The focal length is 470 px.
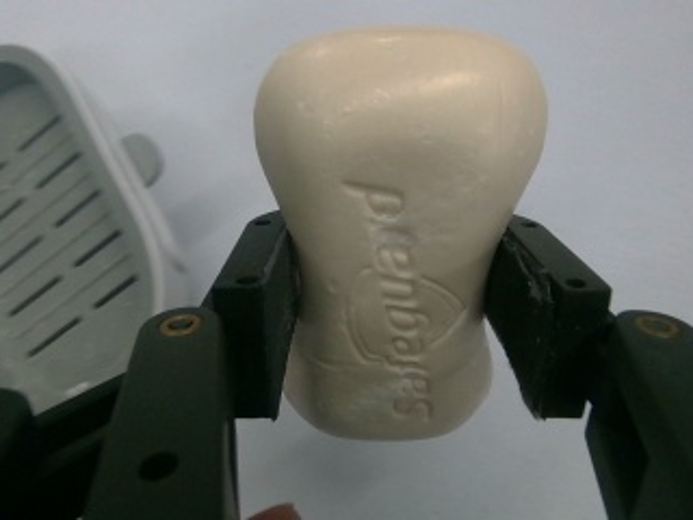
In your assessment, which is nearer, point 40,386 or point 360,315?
point 360,315

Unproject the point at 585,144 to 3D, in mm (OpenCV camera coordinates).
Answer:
(105, -51, 202)

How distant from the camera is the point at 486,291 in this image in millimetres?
100

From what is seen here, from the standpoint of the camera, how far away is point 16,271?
0.17 metres

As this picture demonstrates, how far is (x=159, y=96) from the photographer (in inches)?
8.23

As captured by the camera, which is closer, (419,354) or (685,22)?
(419,354)

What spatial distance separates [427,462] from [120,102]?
0.650ft

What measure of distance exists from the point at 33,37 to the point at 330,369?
8.60 inches

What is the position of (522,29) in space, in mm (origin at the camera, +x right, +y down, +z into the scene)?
(82, -107, 214)

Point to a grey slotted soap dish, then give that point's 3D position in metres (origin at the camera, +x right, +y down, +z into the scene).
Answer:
(22, 228), at (-0.112, -0.011, 0.166)

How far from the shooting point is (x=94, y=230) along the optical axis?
0.523 ft

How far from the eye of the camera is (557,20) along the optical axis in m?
0.21

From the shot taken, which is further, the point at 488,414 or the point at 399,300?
the point at 488,414

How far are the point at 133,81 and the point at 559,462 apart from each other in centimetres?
23.8

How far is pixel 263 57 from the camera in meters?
0.21

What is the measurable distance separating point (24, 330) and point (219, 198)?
84mm

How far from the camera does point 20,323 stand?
0.542 feet

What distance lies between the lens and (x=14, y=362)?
0.540 feet
